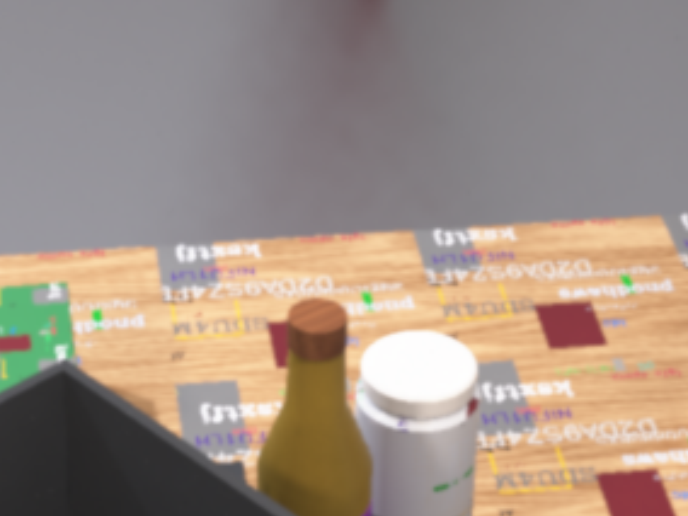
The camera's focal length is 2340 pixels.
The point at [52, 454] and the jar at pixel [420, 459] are 0.20 meters apart.
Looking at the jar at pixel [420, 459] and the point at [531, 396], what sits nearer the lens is the jar at pixel [420, 459].
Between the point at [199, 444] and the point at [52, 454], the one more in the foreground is the point at [52, 454].
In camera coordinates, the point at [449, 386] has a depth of 1.25 meters.
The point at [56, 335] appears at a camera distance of 1.42 meters.
